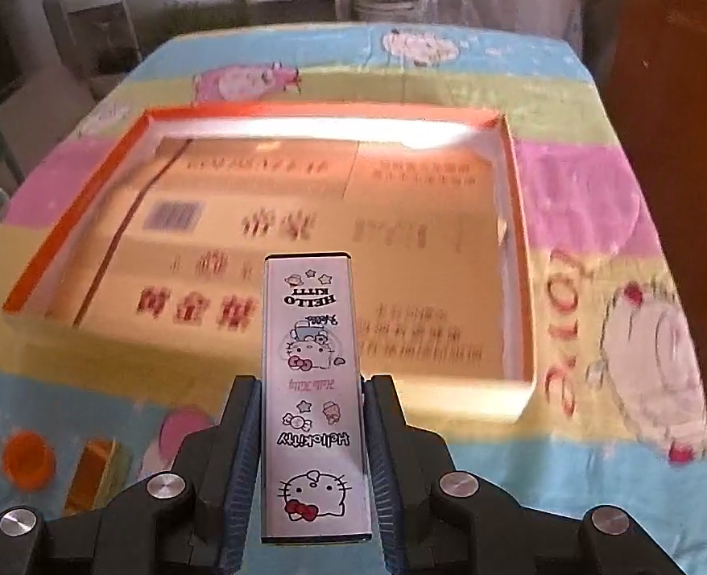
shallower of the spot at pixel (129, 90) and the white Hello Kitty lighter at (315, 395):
the white Hello Kitty lighter at (315, 395)
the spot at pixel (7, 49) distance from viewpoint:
205.4 cm
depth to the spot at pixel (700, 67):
55.1 cm
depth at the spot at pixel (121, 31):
168.3 cm
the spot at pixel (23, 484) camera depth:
20.4 cm
